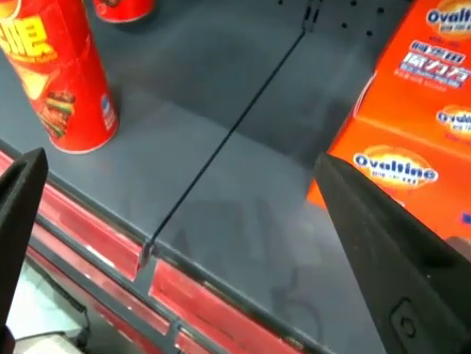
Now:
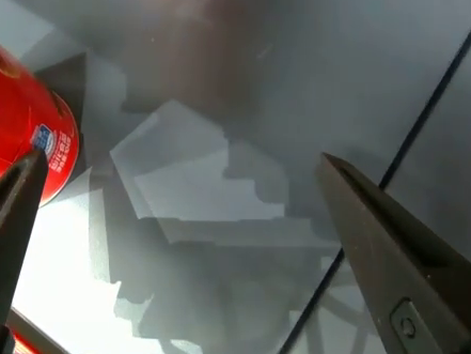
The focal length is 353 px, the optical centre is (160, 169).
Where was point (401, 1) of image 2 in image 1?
[265, 52]
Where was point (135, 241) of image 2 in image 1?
[126, 152]
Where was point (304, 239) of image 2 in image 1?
[214, 149]
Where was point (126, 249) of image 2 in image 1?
[121, 156]
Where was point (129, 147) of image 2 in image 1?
[126, 114]
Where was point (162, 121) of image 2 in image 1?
[143, 103]
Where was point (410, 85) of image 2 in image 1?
[269, 85]
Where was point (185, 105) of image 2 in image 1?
[155, 96]
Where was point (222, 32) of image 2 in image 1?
[175, 66]
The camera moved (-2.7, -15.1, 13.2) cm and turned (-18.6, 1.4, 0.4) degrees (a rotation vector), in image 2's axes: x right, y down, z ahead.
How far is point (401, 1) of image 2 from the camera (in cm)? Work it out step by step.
Match in image 1: (265, 52)
Lens distortion: small
With the camera's turn undone = (265, 52) rotated by (18.6, -1.4, -0.4) degrees = (273, -96)
Shift in x = 273 − 401 = -128 px
Pixels from centre = 273 − 160 = 113 px
Depth = (focal length × move right − pixels from centre × move ahead) / shift = (353 × (-2.7) − 113 × 13.2) / (-128) = (-953.1 − 1491.6) / (-128) = -2444.7 / (-128) = 19.1 cm
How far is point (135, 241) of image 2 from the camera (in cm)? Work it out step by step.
Match in image 1: (126, 152)
Lens distortion: small
With the camera's turn undone = (126, 152) rotated by (18.6, -1.4, -0.4) degrees = (114, 31)
Shift in y = 31 − 241 = -210 px
Pixels from centre = 31 − 169 = -138 px
Depth = (focal length × move down − pixels from centre × move ahead) / shift = (353 × (-15.1) − (-138) × 13.2) / (-210) = (-5330.3 − (-1821.6)) / (-210) = -3508.7 / (-210) = 16.7 cm
